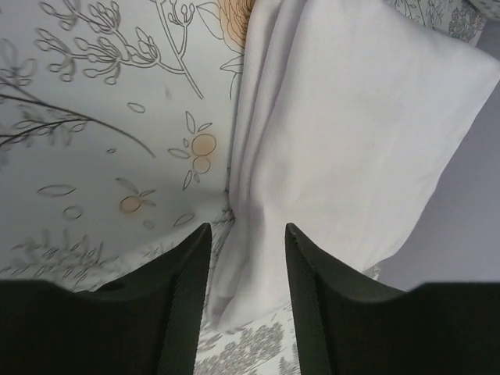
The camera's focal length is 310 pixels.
The white cloth @ x=380, y=97 is located 11 cm from the end effector's fingertips.
